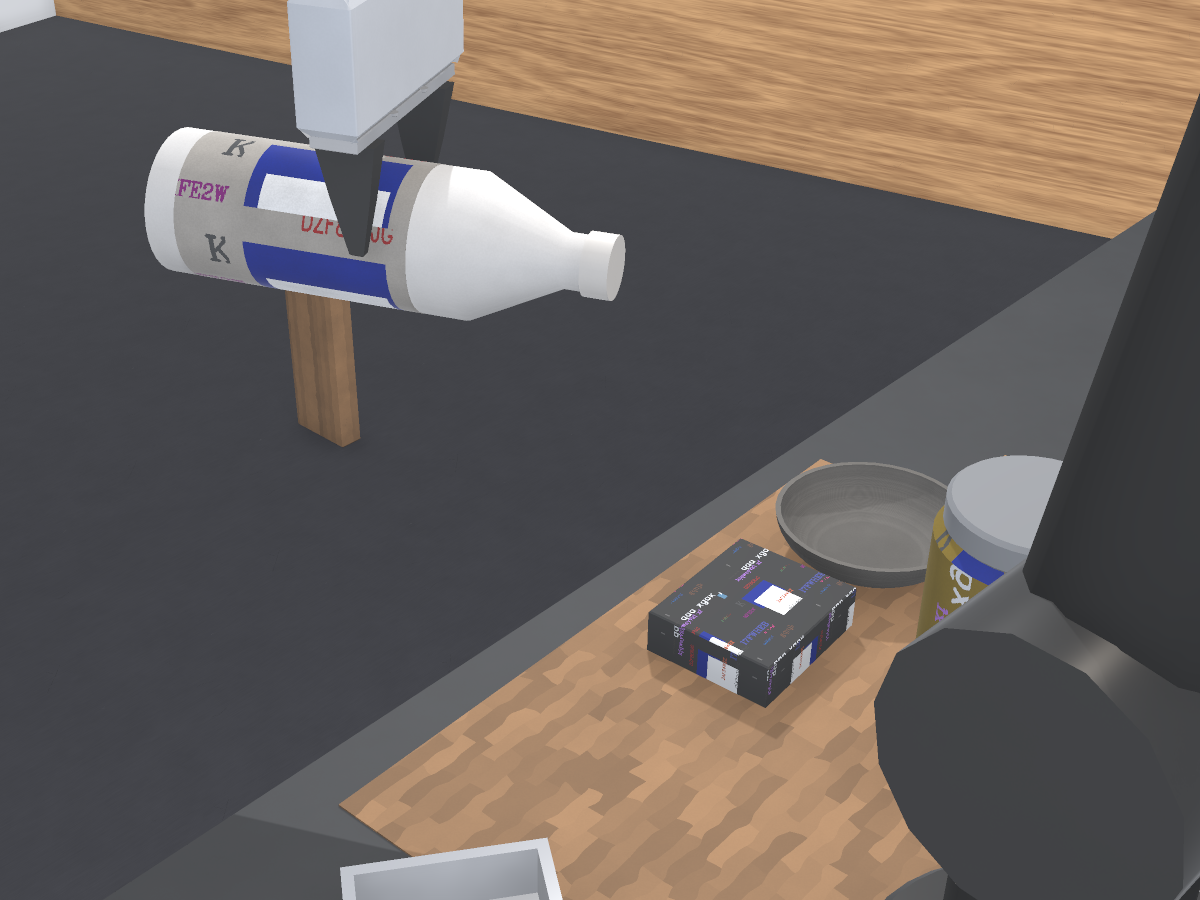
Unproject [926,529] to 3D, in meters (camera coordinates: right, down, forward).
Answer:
(0.192, 0.047, 0.894)

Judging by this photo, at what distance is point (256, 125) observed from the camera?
376.8 cm

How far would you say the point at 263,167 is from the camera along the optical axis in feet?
2.27

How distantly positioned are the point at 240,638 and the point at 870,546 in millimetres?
1339

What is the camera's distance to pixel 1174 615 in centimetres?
43.0

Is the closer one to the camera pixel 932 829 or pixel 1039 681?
pixel 1039 681

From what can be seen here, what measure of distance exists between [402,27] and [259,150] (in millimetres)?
101

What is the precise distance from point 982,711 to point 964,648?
0.02 meters

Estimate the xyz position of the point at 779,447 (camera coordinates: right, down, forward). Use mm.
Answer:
(294, -4, 2491)

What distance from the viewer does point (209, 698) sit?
1940 millimetres

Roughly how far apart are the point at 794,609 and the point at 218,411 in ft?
6.30

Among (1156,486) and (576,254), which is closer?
(1156,486)

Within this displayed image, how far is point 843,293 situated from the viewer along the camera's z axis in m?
3.00

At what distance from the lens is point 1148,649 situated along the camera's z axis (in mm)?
439

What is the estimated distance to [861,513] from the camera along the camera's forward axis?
911 mm

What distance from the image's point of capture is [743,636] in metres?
0.78

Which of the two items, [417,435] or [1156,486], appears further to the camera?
[417,435]

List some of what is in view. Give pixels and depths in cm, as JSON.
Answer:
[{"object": "bowl", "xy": [862, 521], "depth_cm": 90.8}, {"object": "box", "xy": [751, 621], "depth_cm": 78.7}]
